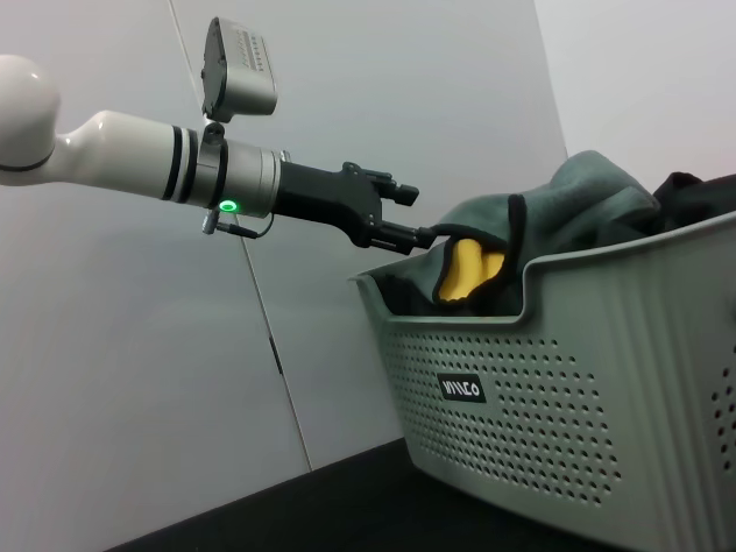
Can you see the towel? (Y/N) Y
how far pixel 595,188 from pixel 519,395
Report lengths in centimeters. 14.9
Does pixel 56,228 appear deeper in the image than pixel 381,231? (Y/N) Y
